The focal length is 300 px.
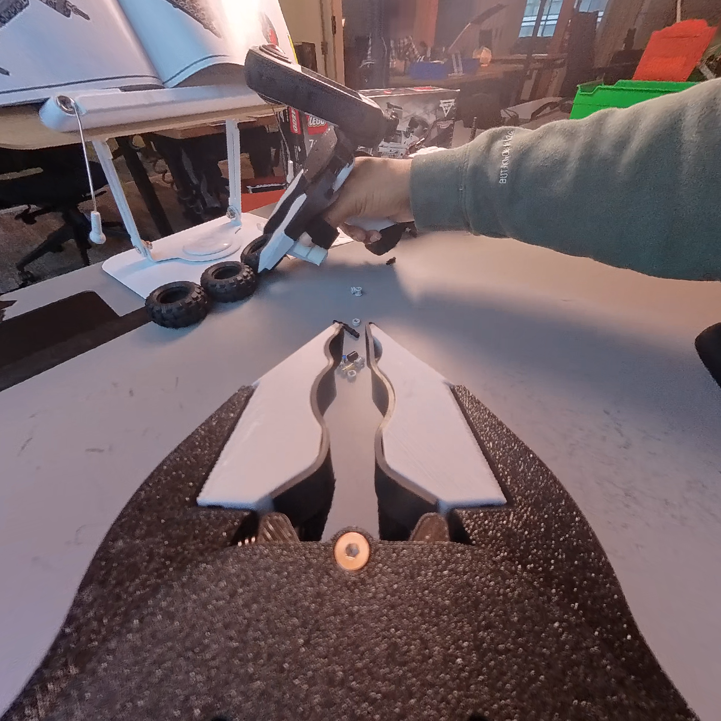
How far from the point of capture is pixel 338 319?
30.5 cm

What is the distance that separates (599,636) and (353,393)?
19.9 centimetres

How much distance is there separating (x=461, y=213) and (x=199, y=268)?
12.19 inches

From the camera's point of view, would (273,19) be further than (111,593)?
Yes

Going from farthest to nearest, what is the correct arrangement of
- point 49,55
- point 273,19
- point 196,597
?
point 273,19 > point 49,55 > point 196,597

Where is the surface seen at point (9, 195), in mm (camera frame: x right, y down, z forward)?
(-1692, -794, 1458)

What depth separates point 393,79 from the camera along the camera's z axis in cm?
262.1

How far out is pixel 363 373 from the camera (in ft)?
0.836

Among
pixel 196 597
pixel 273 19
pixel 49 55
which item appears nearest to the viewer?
pixel 196 597

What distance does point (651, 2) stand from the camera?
125.74 inches

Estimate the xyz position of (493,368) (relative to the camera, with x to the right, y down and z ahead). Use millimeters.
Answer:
(113, 7, 256)

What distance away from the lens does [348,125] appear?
10.29 inches

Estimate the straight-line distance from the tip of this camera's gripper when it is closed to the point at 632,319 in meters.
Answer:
0.308

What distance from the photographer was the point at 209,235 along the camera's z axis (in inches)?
16.66

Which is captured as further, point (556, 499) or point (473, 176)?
point (473, 176)

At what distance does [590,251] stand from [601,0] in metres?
5.535

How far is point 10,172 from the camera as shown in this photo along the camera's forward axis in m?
1.569

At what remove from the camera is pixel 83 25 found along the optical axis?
0.738 feet

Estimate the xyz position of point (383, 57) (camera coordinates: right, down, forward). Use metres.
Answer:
(0.043, -0.570, 0.568)

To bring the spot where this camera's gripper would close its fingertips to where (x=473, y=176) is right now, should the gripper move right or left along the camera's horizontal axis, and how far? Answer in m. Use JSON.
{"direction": "right", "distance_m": 0.098}

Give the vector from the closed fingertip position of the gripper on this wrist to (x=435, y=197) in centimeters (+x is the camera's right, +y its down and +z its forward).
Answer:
(7.1, -13.9, 13.2)

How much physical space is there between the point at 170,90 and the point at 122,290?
0.681 feet

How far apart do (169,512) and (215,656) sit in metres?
0.030

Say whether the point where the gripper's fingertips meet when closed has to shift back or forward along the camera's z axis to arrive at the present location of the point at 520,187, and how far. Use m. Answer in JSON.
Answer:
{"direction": "forward", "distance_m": 0.099}

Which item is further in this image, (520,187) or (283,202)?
(283,202)

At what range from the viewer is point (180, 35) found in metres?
0.255

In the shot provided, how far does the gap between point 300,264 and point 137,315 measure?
0.187 meters
